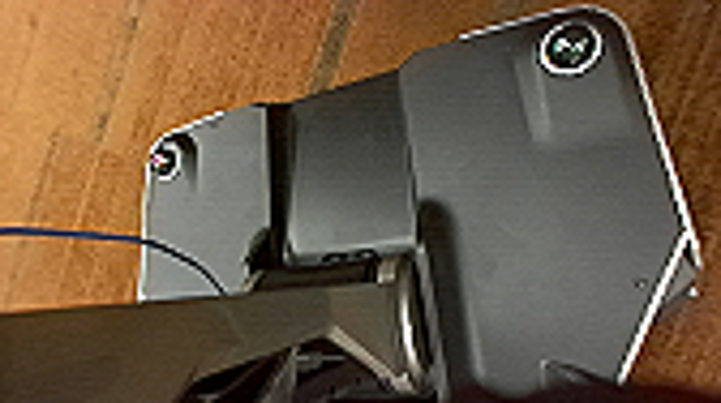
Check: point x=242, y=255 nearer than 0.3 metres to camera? nope
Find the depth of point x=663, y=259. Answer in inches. 13.2 inches
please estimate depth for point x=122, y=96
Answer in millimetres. 1019 millimetres
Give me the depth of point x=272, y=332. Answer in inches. 7.6 inches
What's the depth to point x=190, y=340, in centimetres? 15.4 centimetres
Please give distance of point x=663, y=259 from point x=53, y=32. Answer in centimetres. 150.1 centimetres
